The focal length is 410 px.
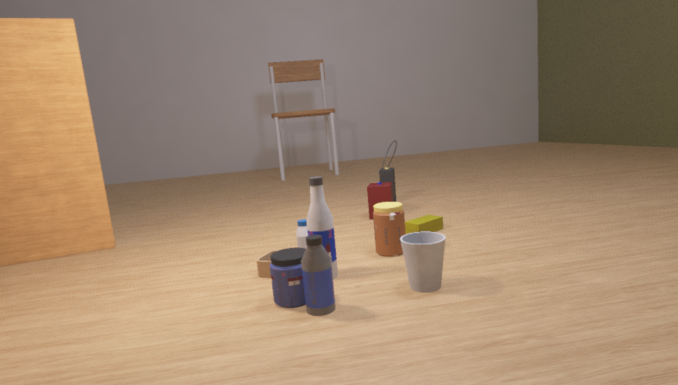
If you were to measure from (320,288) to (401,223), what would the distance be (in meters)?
0.361

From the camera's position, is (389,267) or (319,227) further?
(389,267)

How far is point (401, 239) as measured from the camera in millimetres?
825

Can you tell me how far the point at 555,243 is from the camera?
1022 millimetres

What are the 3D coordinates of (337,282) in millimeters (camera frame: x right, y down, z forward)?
(-3, 199, 906)

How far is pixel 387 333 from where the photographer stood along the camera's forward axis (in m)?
0.667

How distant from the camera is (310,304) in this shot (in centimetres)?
75.5

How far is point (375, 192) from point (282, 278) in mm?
714

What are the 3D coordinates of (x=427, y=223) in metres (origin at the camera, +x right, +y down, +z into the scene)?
(0.263, 0.091, 1.208)

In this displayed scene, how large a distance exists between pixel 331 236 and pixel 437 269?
0.247 metres

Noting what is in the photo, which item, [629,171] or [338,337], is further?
[629,171]

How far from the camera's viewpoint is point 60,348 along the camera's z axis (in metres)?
0.729

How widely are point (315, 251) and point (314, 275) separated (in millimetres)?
43

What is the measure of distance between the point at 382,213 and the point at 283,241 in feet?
1.309

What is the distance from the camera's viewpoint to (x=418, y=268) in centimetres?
79.9

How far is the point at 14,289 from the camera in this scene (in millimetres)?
1069

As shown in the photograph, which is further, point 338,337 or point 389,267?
point 389,267

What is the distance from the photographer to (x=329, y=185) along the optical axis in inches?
95.41

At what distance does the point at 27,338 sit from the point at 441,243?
79.9cm

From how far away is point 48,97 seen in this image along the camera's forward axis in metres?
1.288

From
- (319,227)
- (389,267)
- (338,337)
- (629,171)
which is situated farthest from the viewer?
(629,171)

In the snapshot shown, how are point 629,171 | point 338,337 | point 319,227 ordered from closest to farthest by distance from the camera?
point 338,337
point 319,227
point 629,171

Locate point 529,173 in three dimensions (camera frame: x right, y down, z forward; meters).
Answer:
(1.018, -0.098, 2.164)
